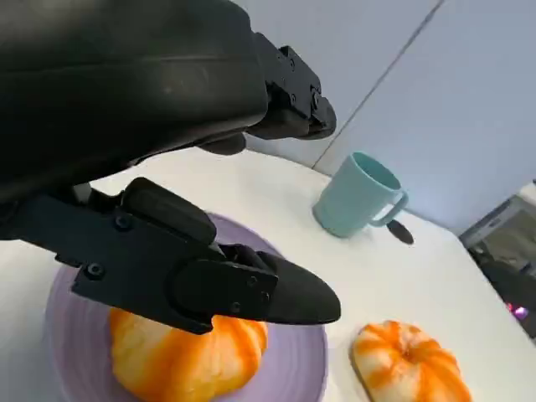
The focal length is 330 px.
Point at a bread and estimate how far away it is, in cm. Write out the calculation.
Pixel: (188, 356)
Endpoints: (111, 353), (259, 364)
Apparent size = √((259 - 111)² + (364 - 353)²) = 148 px
Real size ≈ 8.8 cm
Depth = focal length × real size / apparent size = 330 × 8.8 / 148 = 19.6 cm
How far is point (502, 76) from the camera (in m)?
0.458
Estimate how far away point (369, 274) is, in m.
0.418
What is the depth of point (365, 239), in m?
0.482
